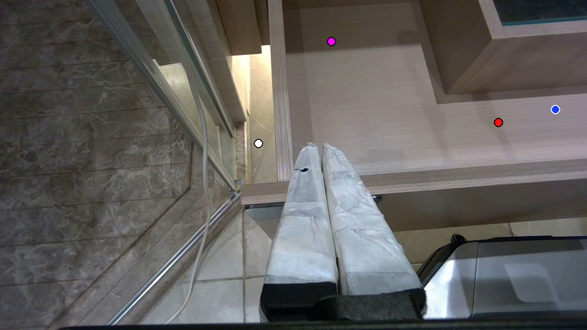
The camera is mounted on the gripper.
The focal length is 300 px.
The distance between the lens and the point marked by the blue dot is 17.9 in.
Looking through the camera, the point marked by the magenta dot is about 19.8 in away.
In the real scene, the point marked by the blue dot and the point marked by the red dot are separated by 3.8 in, point to point.
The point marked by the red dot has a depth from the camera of 17.7 in.
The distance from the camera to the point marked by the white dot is 28.8 in.
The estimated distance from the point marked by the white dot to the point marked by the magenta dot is 12.3 in.
